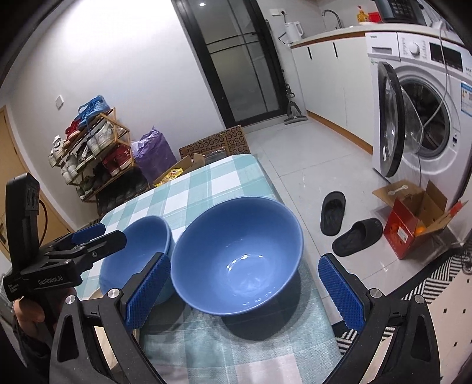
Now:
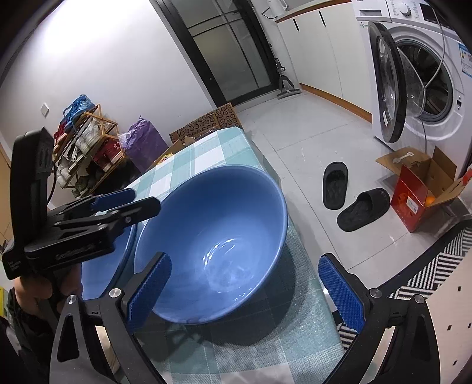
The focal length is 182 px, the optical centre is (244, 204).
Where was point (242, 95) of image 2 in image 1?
[251, 117]
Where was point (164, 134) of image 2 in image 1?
[174, 148]
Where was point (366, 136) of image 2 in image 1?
[366, 168]
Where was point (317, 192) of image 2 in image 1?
[315, 218]
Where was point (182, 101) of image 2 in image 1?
[195, 118]
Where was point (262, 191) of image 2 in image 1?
[282, 220]
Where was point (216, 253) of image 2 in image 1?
[235, 265]
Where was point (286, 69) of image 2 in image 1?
[295, 95]
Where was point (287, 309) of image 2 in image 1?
[293, 311]
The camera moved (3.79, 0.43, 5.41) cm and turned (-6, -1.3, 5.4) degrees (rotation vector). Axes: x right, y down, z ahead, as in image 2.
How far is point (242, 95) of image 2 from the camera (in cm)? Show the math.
Match in image 1: (251, 117)
Lens distortion: too large to triangulate
Depth: about 167.5 cm
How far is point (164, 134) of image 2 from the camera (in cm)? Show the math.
Match in image 1: (174, 148)
Lens distortion: too large to triangulate
Depth: about 116.9 cm
